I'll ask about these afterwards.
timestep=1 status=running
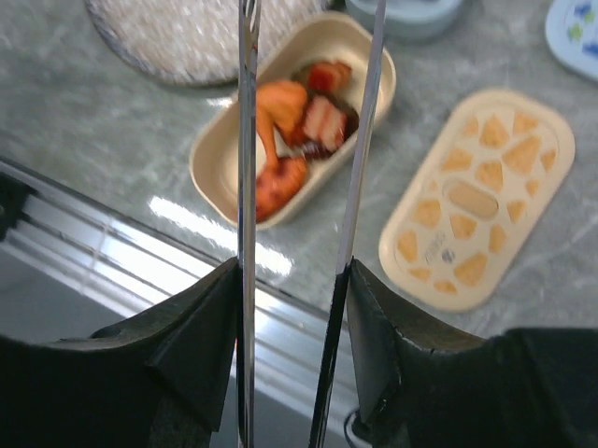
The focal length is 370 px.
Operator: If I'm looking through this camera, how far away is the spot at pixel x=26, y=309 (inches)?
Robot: The camera is 15.8 inches from the spot at pixel x=26, y=309.
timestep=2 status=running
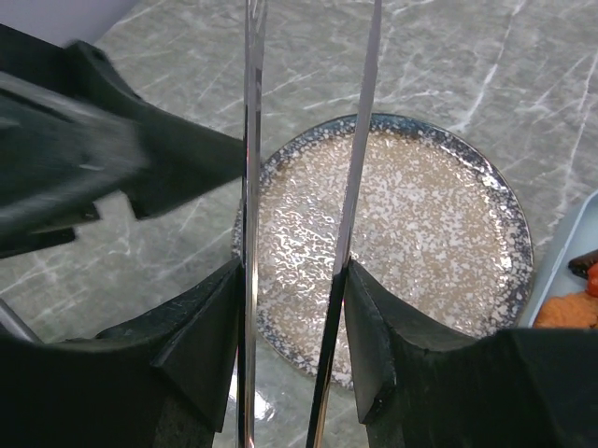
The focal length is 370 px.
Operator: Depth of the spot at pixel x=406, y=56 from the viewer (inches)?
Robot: That's 17.3 inches.
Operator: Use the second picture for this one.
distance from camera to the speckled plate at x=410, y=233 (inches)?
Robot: It's about 14.0 inches away.
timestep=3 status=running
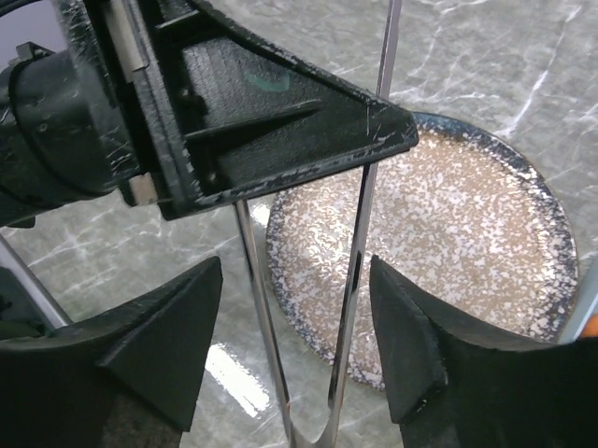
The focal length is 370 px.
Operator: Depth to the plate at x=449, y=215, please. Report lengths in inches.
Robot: I'd estimate 13.9 inches.
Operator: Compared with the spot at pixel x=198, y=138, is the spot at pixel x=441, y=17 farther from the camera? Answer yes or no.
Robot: yes
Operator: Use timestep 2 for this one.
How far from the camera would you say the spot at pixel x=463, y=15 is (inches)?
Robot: 17.7 inches, roughly.
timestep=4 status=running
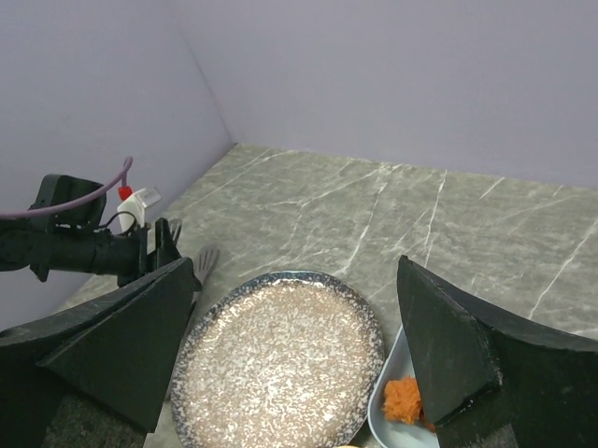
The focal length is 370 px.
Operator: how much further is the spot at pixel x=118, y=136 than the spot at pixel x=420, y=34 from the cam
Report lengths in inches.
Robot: 8.6 inches, approximately.
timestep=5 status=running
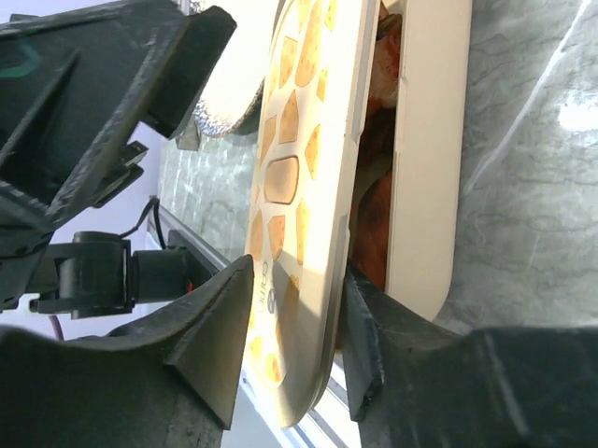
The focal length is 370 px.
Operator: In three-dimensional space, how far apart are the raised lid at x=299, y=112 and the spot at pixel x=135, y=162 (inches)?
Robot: Close to 4.4 inches.
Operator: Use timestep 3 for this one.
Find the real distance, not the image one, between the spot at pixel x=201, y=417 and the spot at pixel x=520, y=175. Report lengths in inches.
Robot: Around 14.6 inches, point to point.
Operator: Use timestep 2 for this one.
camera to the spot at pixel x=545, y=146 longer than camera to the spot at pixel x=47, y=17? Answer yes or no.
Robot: no
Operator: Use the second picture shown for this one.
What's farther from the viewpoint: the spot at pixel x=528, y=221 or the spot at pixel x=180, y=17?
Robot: The spot at pixel x=180, y=17 is more distant.
